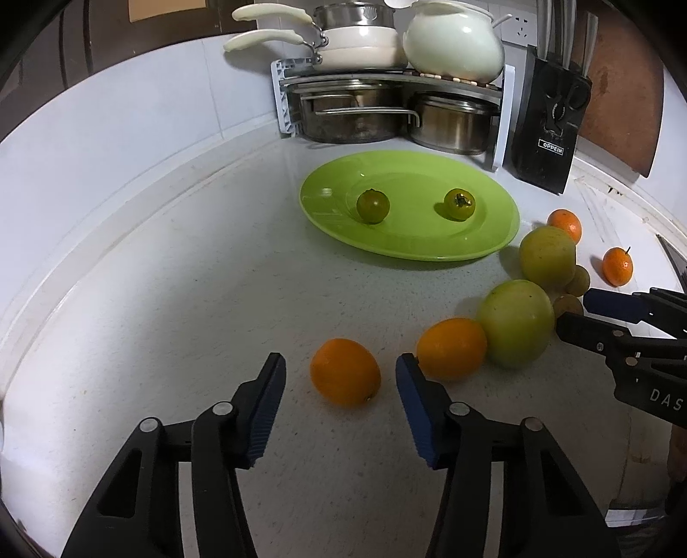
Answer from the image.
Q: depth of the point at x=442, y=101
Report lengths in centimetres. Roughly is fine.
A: 31 cm
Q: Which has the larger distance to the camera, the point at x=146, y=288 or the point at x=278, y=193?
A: the point at x=278, y=193
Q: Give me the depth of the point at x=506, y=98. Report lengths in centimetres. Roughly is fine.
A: 22 cm
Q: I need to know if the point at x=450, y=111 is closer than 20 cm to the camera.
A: no
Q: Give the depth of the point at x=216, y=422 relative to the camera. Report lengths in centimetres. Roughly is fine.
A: 6 cm
